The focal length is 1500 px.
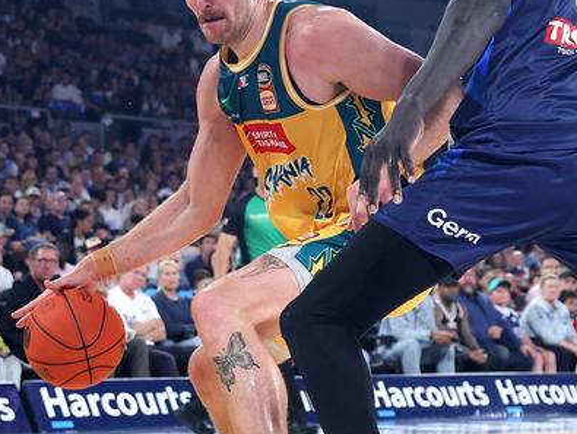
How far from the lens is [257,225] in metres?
10.4

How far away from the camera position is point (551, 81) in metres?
3.88

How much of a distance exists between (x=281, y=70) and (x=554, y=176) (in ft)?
4.44

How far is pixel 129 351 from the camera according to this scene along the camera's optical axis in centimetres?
1270

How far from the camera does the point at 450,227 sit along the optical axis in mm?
3738

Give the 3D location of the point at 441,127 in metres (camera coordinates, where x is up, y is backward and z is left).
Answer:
(0.25, -4.14, -0.42)

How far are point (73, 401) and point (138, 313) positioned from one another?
1179mm

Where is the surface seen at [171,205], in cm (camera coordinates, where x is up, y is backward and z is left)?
(4, -528, 41)

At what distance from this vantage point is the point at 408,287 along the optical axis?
3.76m

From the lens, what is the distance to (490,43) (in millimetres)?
3865

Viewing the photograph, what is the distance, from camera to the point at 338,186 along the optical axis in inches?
199

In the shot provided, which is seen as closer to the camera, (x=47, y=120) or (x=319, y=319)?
(x=319, y=319)

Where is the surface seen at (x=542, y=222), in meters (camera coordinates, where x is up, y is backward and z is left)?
(-0.01, -3.82, -0.65)

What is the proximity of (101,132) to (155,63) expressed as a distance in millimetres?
3184

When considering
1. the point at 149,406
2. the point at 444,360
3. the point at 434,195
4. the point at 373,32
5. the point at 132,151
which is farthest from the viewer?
the point at 132,151

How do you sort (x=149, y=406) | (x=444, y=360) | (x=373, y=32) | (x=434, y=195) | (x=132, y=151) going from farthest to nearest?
1. (x=132, y=151)
2. (x=444, y=360)
3. (x=149, y=406)
4. (x=373, y=32)
5. (x=434, y=195)

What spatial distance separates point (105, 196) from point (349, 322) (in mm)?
15501

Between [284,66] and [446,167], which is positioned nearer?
[446,167]

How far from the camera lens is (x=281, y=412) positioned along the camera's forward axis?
4581mm

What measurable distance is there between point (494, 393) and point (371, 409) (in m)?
11.4

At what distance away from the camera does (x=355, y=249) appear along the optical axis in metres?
3.79

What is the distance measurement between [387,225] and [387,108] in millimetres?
1372

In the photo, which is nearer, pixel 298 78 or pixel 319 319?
pixel 319 319
